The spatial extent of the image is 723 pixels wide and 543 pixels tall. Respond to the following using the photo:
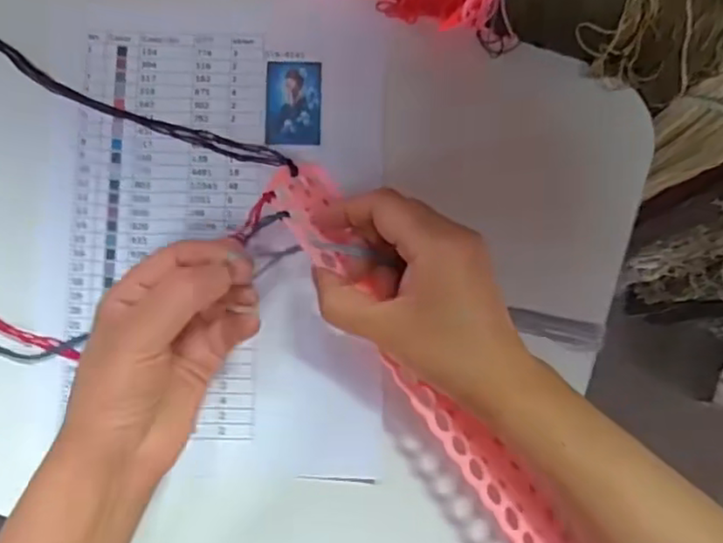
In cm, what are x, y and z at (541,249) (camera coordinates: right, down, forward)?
(11.5, -1.4, 43.0)

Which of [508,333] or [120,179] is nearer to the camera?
[508,333]

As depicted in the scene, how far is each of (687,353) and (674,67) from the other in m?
0.999

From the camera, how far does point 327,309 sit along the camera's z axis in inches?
13.90

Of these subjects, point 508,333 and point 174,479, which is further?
point 174,479

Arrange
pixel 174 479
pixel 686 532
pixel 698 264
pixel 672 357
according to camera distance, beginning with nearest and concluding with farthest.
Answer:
pixel 686 532 → pixel 174 479 → pixel 698 264 → pixel 672 357

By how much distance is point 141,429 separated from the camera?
31.1cm

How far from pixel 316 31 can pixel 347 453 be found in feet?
0.898

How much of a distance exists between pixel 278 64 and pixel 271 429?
0.772 ft

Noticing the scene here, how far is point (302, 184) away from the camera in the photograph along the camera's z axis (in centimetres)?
39.8

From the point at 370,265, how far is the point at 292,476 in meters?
0.144

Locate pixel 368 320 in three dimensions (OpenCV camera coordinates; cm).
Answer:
(0.3, 2.6, 34.6)

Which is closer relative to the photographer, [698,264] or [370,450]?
[370,450]

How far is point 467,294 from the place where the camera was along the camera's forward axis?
1.119 feet

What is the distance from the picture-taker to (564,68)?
0.440 metres

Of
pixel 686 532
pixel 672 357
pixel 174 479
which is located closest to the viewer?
pixel 686 532

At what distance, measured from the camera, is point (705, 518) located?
1.070 feet

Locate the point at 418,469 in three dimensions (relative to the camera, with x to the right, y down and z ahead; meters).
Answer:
(0.033, 0.119, 0.395)

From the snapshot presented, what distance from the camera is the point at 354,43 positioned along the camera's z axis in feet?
1.416

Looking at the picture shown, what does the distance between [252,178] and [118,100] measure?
101mm

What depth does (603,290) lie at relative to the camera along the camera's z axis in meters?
0.418

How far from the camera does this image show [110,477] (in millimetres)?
304

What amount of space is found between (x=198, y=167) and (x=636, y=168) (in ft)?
0.914
